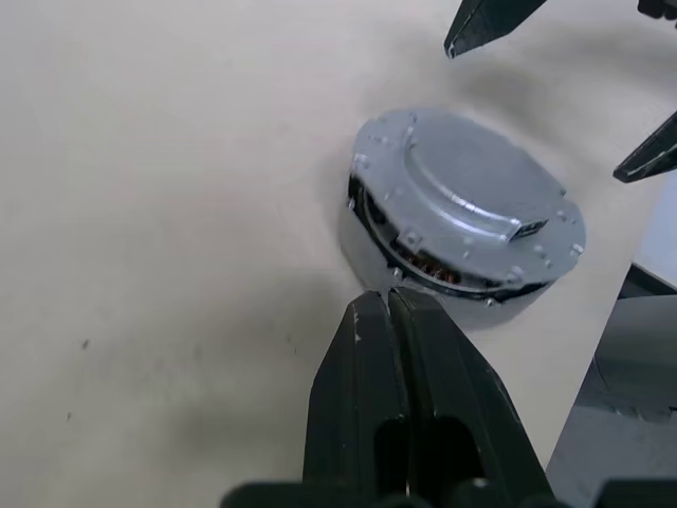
The real-world distance between the motor housing seen at (x=423, y=262) and pixel (x=426, y=121) is approximately 58 mm.
The motor housing seen at (x=423, y=262) appears at a camera distance of 115 mm.
Pixel (x=525, y=132) appears at a camera distance of 206 mm.
Between pixel (x=400, y=171) and pixel (x=181, y=414), the object deeper in the scene is pixel (x=400, y=171).
The camera is separated from pixel (x=426, y=121) by 145 mm.
From where the picture was taken, pixel (x=203, y=395) is about 108 mm away.
When pixel (x=292, y=295) and pixel (x=377, y=375) are compared by distance to the camera, the closer is pixel (x=377, y=375).
